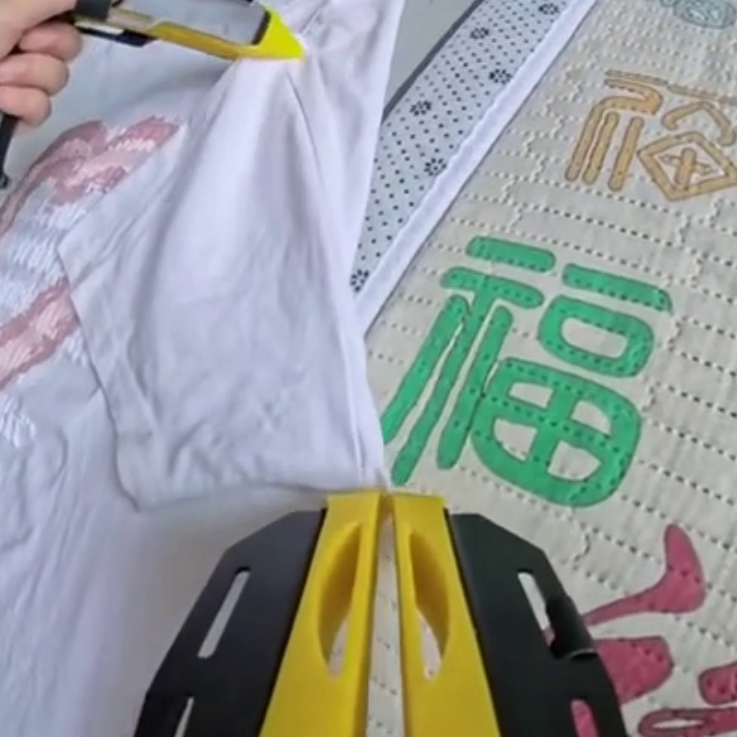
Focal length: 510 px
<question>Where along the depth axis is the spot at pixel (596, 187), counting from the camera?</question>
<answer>roughly 0.260 metres</answer>
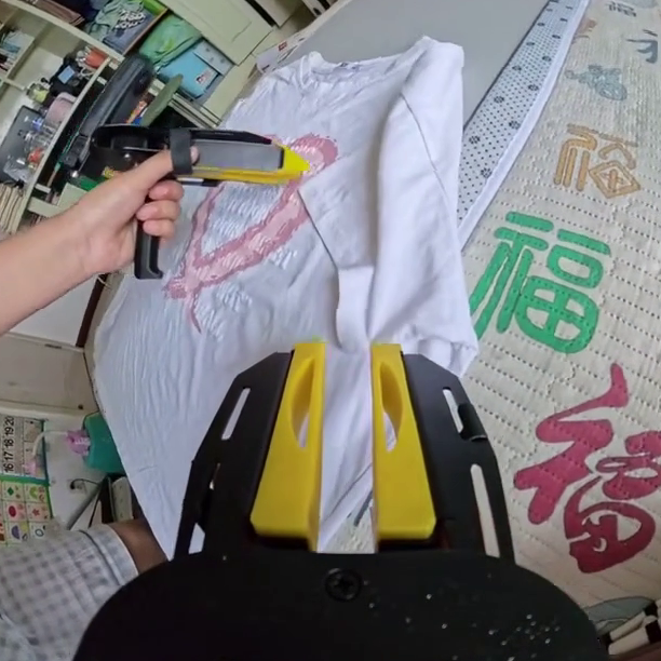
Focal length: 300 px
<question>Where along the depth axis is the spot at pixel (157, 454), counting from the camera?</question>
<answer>roughly 0.449 metres</answer>
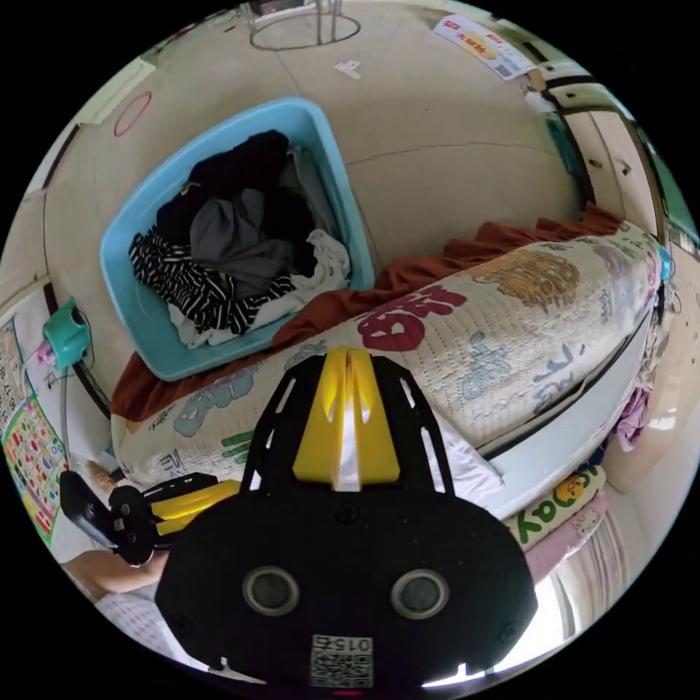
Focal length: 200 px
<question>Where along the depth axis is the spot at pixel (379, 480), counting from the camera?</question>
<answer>roughly 0.058 metres</answer>
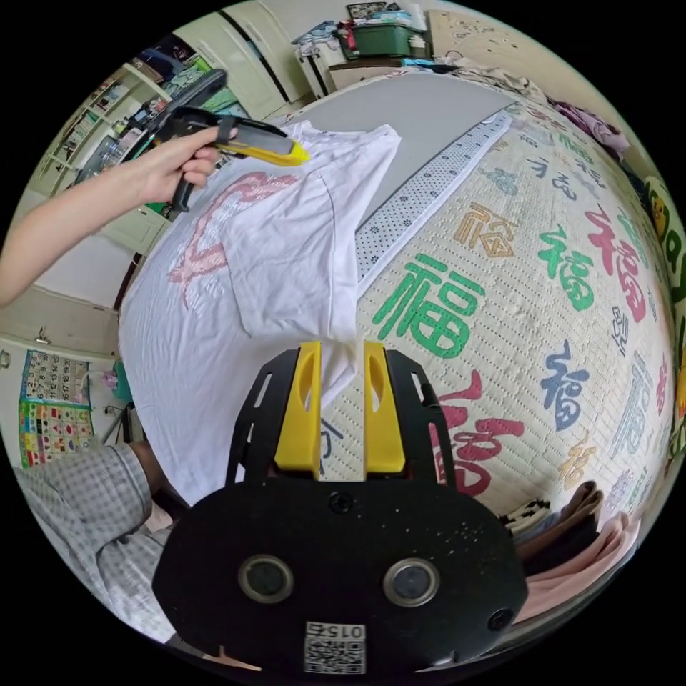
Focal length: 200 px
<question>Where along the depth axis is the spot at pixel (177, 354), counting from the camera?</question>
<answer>roughly 0.326 metres</answer>
